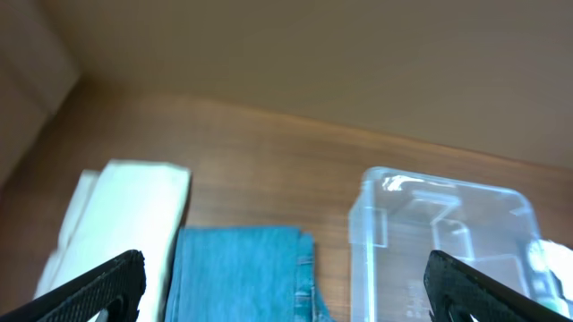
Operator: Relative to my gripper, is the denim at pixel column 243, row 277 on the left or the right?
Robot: left
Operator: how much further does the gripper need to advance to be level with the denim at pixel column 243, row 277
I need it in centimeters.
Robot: about 25.3 cm
